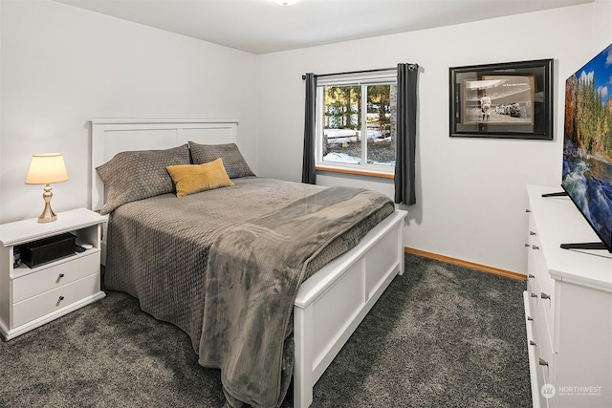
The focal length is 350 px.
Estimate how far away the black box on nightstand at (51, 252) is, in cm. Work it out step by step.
Edges: (19, 258), (75, 242)
Real span ≈ 39.0 cm
Span in the image = sqrt((75 - 19)^2 + (258 - 242)^2) = 58 px
Depth = focal length * real span / span in the image = 350 * 39.0 / 58 = 235.3 cm
